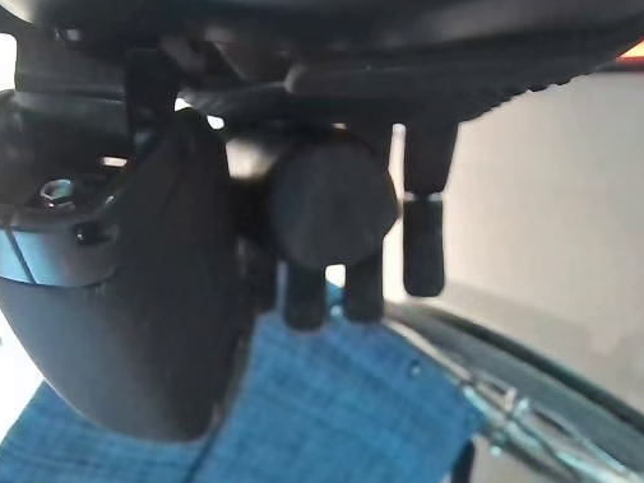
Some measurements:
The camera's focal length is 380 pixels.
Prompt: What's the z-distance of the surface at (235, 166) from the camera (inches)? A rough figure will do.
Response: I'd estimate 4 inches.

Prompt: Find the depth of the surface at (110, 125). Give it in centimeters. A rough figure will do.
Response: Depth: 6 centimeters.

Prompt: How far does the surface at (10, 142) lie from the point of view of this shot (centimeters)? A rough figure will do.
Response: Around 6 centimeters.

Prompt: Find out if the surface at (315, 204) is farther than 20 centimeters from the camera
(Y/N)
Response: N

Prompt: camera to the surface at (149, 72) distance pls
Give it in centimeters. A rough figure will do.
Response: The surface at (149, 72) sits about 6 centimeters away.

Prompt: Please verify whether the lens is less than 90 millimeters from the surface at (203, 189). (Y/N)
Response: Y

